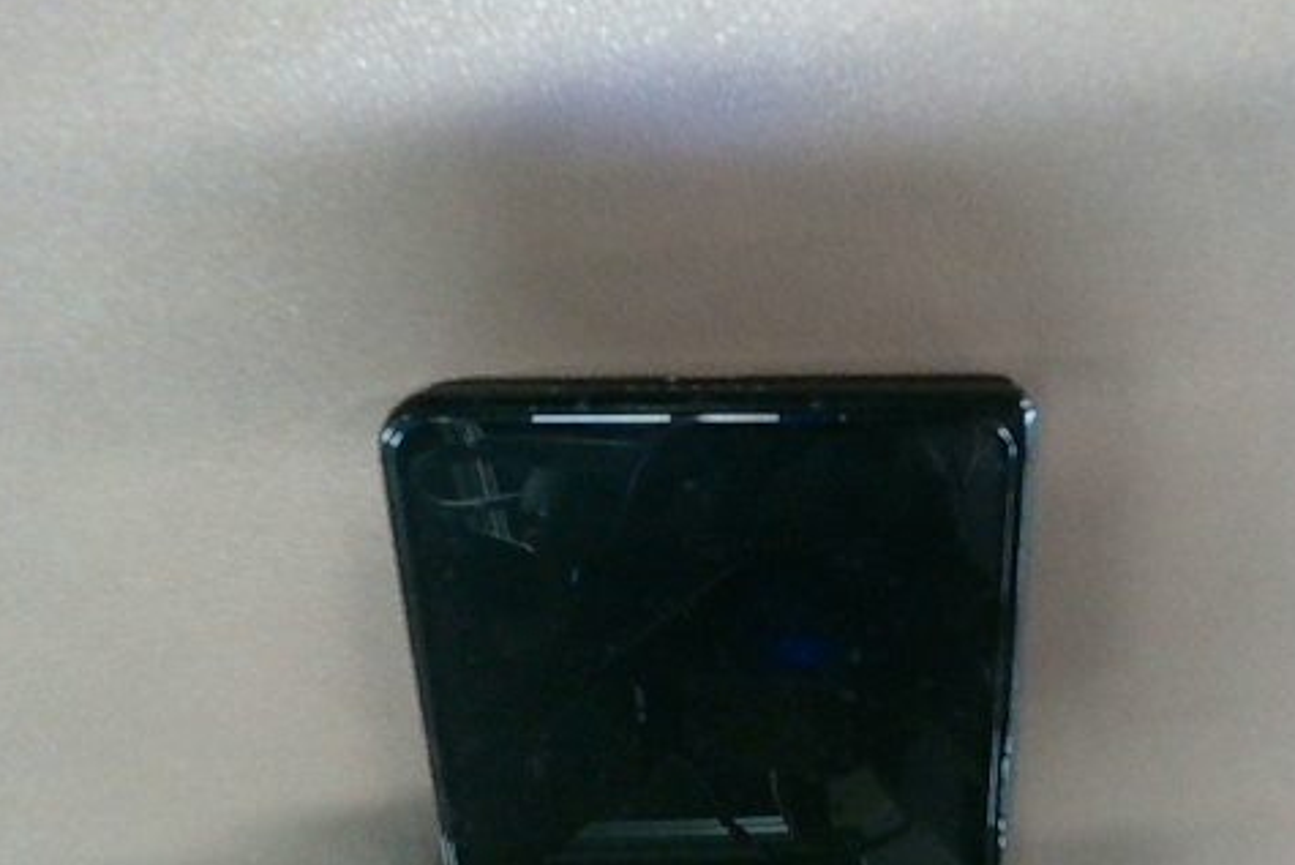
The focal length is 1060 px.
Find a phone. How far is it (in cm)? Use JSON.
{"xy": [712, 604], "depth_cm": 12.3}
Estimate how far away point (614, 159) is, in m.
0.11
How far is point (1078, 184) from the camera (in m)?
0.11
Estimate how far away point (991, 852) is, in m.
0.13
